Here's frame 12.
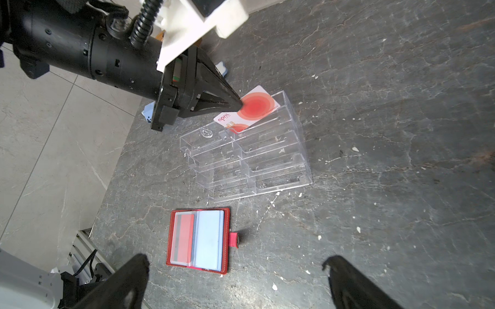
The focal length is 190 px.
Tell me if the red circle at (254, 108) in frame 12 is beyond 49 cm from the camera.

no

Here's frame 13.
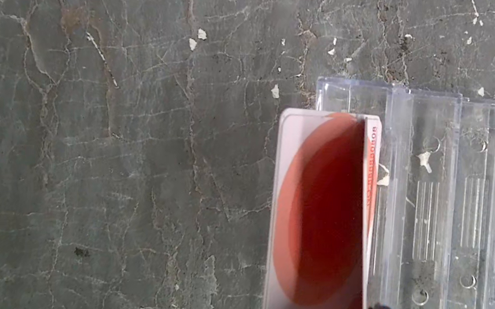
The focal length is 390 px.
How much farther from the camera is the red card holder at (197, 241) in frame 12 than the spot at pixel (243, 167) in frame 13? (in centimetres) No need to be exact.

12

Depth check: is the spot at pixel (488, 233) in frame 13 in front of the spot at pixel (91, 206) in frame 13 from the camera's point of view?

yes

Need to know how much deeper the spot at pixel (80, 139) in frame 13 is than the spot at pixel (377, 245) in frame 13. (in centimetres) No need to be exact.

5

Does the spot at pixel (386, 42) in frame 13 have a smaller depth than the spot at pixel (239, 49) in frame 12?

yes

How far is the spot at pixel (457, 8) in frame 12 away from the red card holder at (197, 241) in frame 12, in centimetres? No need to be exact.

53

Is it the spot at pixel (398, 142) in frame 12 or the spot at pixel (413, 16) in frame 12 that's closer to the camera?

spot at pixel (398, 142) in frame 12

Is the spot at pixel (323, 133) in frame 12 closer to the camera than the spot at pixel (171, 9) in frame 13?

no

